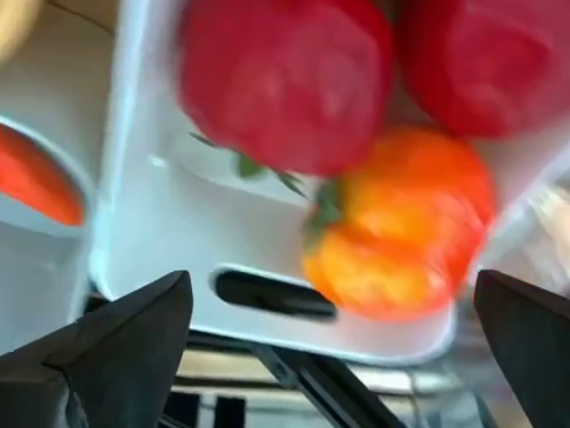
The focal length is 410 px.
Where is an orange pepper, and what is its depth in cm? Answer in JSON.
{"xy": [400, 230], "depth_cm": 14.0}
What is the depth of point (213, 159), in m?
0.20
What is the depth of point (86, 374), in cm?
6.3
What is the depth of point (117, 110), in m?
0.09
